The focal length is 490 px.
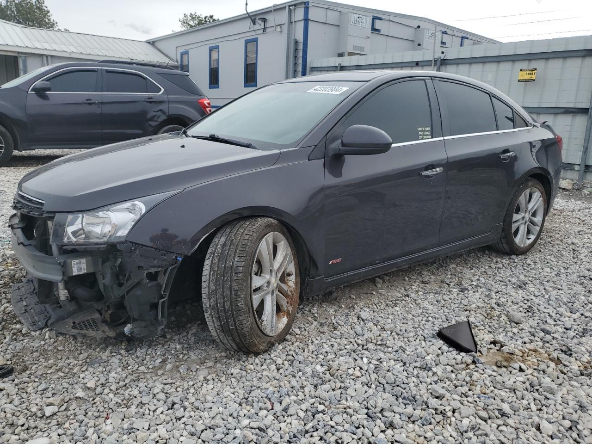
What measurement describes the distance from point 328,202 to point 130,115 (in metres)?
6.99

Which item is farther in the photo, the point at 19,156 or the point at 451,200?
the point at 19,156

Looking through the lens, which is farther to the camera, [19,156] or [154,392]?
[19,156]

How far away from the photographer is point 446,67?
10.8 m

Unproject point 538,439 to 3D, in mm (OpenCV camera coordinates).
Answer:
(1076, 965, 2158)

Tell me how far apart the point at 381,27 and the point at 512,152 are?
1341 cm

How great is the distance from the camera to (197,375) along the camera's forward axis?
2.59 metres

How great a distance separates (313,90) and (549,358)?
236 cm

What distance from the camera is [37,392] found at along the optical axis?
2.41 m

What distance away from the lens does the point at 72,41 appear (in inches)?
854

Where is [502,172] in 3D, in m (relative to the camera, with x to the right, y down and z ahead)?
(1.75, -0.42, 4.13)

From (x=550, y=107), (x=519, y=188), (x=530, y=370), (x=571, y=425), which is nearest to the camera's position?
(x=571, y=425)

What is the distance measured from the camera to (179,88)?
30.5ft

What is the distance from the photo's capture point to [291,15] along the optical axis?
15008 mm

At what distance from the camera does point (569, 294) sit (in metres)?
3.82

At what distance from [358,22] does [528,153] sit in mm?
12418

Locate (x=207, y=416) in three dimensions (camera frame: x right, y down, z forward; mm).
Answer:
(-410, 902, 2258)

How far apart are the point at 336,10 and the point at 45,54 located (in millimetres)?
12614

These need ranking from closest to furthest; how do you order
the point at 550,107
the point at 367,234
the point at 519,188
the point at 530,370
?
1. the point at 530,370
2. the point at 367,234
3. the point at 519,188
4. the point at 550,107

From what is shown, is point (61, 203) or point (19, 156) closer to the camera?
point (61, 203)

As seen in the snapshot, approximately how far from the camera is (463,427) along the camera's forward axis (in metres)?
2.22

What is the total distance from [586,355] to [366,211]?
156 cm

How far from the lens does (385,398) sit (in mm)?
2416
